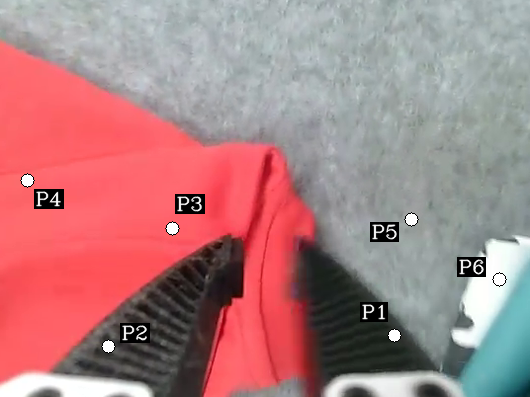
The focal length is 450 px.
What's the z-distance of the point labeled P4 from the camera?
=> 179 mm.
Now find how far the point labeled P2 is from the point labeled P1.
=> 56 mm.
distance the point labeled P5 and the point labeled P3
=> 100 mm.
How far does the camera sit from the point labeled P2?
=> 88 mm.
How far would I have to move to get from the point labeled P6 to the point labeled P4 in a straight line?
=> 190 mm.
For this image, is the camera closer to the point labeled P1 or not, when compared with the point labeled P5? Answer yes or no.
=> Yes.
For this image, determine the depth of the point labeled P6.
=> 177 mm.
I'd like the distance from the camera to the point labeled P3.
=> 175 mm.
